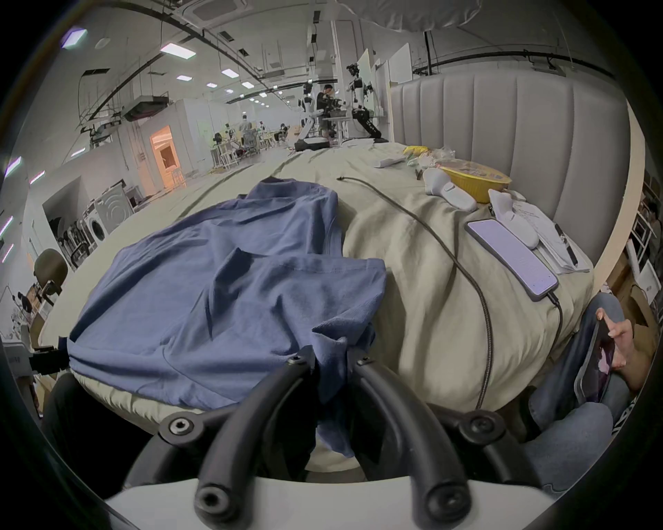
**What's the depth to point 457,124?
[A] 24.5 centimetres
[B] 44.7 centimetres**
[B] 44.7 centimetres

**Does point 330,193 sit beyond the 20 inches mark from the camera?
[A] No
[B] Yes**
[A] No

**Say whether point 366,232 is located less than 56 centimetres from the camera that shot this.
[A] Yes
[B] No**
[A] Yes

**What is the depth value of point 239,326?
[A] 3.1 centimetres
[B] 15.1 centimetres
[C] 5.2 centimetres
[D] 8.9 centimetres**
[B] 15.1 centimetres

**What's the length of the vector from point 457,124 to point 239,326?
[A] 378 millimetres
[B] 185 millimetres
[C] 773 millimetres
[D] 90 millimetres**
[C] 773 millimetres

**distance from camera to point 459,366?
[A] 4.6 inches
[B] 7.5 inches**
[A] 4.6 inches

